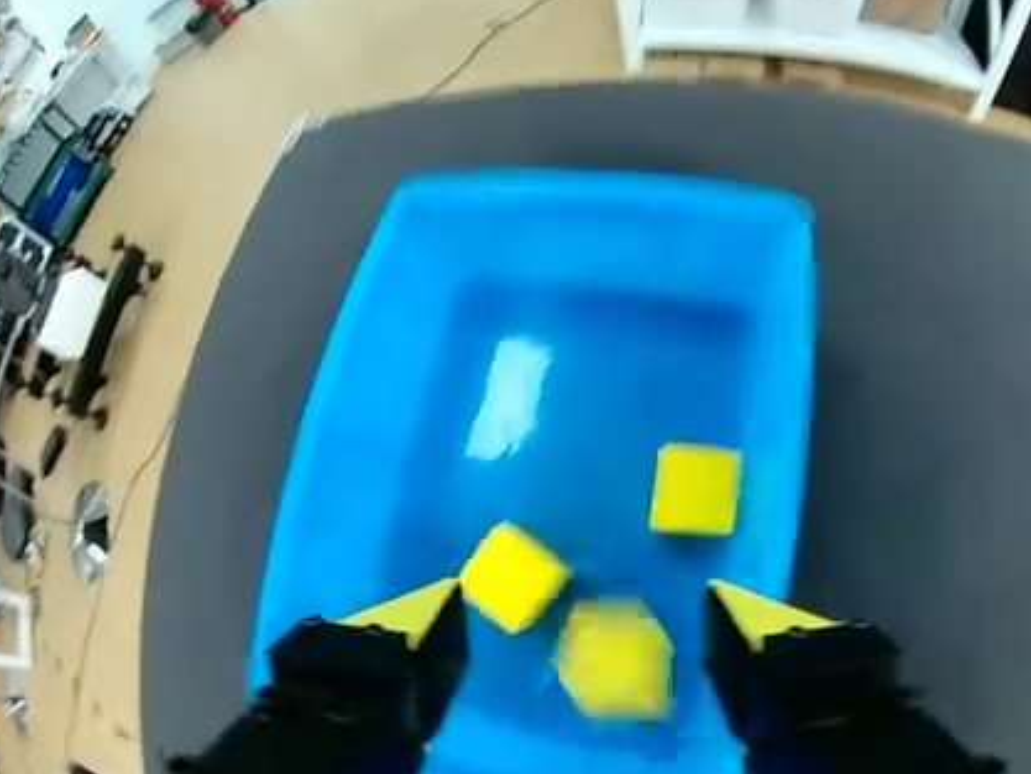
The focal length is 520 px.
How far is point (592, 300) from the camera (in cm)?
24.7
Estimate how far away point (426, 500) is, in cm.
22.6
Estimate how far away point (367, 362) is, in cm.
19.6
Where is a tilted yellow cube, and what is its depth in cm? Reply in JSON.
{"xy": [510, 574], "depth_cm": 18.4}
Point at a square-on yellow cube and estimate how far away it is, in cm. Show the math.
Location: (698, 488)
Opposite edges: (692, 534), (700, 446)
Size in pixels = √((700 − 692)² + (534 − 446)²) = 88 px
Actual size ≈ 3.4 cm
Depth = focal length × actual size / size in pixels = 520 × 3.4 / 88 = 20.1 cm
